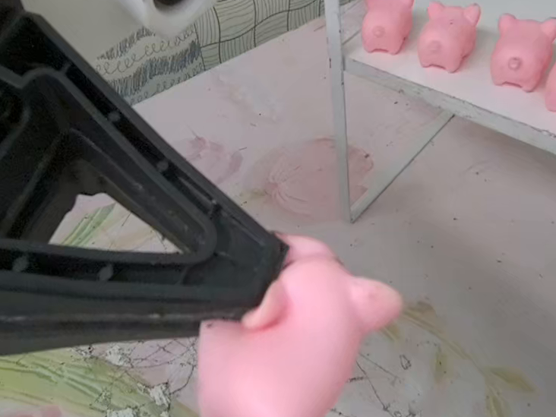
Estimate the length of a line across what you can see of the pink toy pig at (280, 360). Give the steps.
Actual span ≈ 2.7 cm
Opposite edges: (216, 321), (338, 396)
Span in the image = √((338 − 216)² + (396 − 321)²) = 143 px
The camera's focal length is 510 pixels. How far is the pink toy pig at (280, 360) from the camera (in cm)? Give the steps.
Depth = focal length × actual span ÷ span in the image = 510 × 2.7 ÷ 143 = 9.6 cm
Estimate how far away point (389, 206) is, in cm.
46.7
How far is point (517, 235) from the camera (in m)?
0.43
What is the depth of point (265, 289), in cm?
10.2
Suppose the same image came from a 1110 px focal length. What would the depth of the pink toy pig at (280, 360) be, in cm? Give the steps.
Depth = focal length × actual span ÷ span in the image = 1110 × 2.7 ÷ 143 = 21.0 cm
